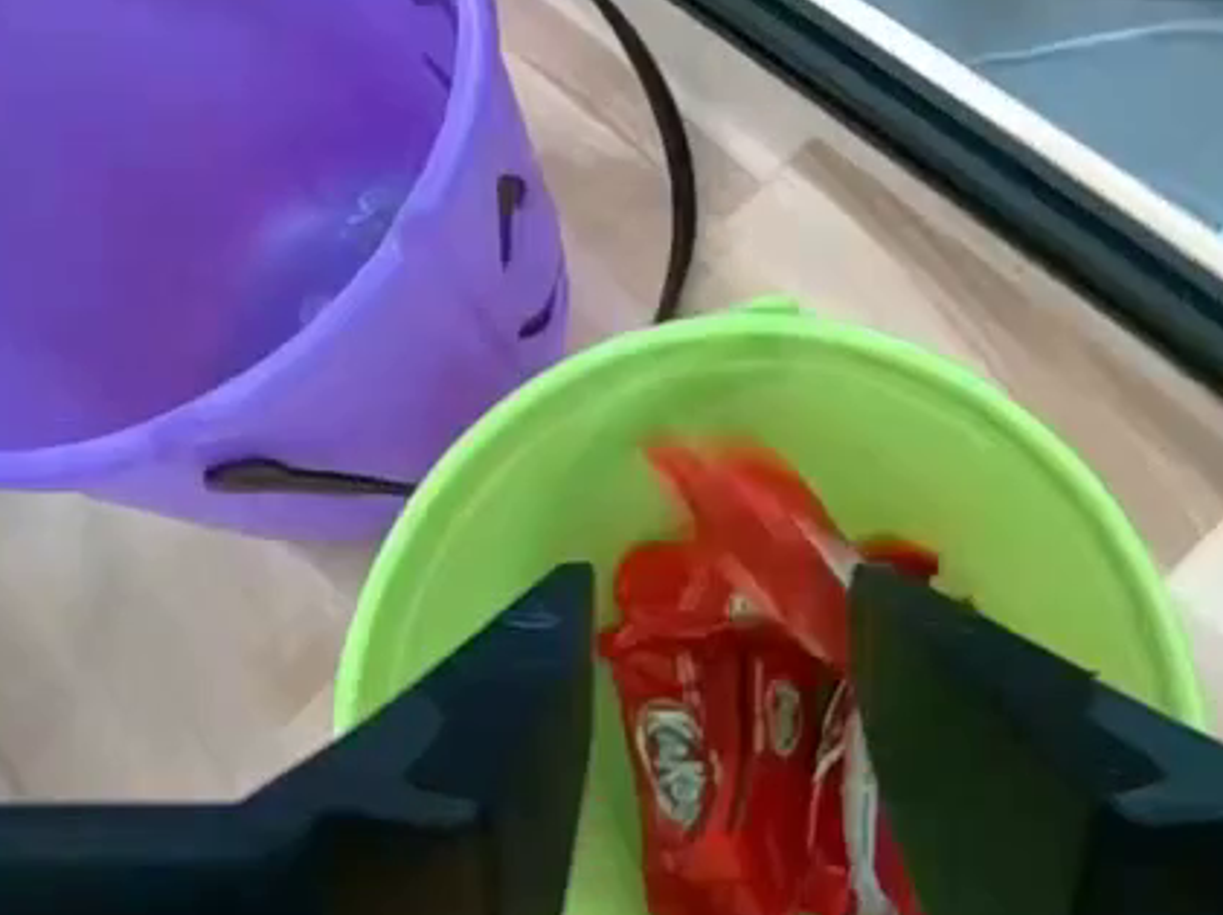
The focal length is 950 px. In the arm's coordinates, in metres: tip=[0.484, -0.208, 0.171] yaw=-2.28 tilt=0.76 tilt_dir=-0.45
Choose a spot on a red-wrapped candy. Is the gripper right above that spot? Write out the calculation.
Red-wrapped candy: at (730, 736)
Where the gripper would land: (827, 726)
Error right in the picture ≈ -0.024 m
Error up in the picture ≈ -0.002 m
Picture right, in the arm's axes = (cos(yaw), sin(yaw)) = (cos(-2.28), sin(-2.28)) = (-0.651, -0.759)
Picture up, in the arm's axes = (-sin(yaw), cos(yaw)) = (0.759, -0.651)
Move = error right · picture right + error up · picture up = -0.024 · (-0.651, -0.759) + (-0.002) · (0.759, -0.651) = (0.014, 0.020) m
New position = tip + move = (0.484, -0.208) + (0.014, 0.020) = (0.498, -0.188) m
Distance to move = √(0.014² + 0.020²) = 0.024 m
Lined up (within 0.02 m)? 0.024 ≥ 0.02, so no
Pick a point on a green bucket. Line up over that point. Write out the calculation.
Green bucket: at (1006, 518)
Where the gripper would land: (827, 726)
Error right in the picture ≈ 0.040 m
Error up in the picture ≈ 0.035 m
Picture right, in the arm's axes = (cos(yaw), sin(yaw)) = (cos(-2.28), sin(-2.28)) = (-0.651, -0.759)
Picture up, in the arm's axes = (-sin(yaw), cos(yaw)) = (0.759, -0.651)
Move = error right · picture right + error up · picture up = 0.040 · (-0.651, -0.759) + 0.035 · (0.759, -0.651) = (0.001, -0.053) m
New position = tip + move = (0.484, -0.208) + (0.001, -0.053) = (0.485, -0.261) m
Distance to move = √(0.001² + (-0.053)²) = 0.053 m
Lined up before moving (within 0.02 m)? 0.053 ≥ 0.02, so no
